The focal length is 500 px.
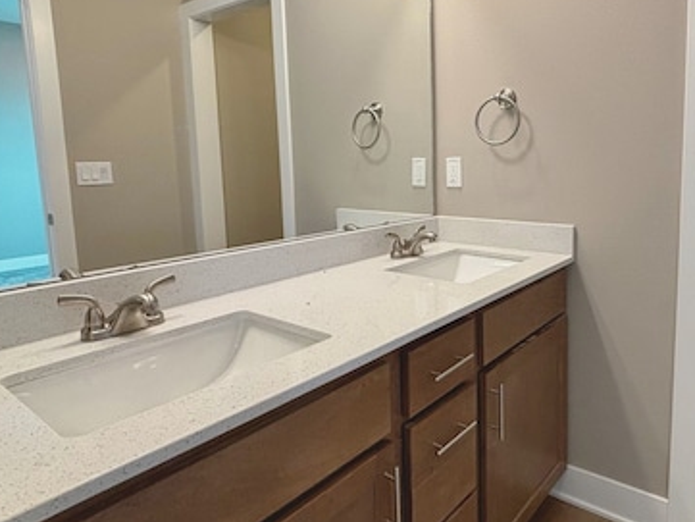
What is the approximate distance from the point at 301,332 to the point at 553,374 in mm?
916

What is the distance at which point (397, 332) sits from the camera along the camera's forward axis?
0.96 metres

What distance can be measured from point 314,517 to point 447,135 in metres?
1.36

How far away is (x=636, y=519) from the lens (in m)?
1.54

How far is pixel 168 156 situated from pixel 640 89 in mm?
1282

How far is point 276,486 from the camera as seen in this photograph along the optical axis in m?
0.79

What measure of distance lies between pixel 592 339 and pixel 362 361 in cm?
103

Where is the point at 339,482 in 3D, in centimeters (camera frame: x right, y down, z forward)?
(0, 36, 88)

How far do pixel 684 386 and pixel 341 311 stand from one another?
3.43 feet

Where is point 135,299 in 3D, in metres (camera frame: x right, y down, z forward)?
(-0.39, 0.07, 1.07)

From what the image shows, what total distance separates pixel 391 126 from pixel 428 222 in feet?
1.26

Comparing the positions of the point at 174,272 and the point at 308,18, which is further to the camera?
the point at 308,18

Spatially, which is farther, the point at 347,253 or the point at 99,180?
the point at 347,253

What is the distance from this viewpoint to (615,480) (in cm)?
158

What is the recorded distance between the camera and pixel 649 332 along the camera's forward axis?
1.41 metres

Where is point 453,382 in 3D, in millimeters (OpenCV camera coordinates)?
(245, 265, 1118)

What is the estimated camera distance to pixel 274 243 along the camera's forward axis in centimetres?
145

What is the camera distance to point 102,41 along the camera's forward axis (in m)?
1.12

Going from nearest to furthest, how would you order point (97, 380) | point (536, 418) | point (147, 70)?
point (97, 380) → point (147, 70) → point (536, 418)

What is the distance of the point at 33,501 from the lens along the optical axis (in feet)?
1.88

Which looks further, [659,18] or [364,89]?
[364,89]

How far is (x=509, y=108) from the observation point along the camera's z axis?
1.60m

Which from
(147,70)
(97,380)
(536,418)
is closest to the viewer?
(97,380)
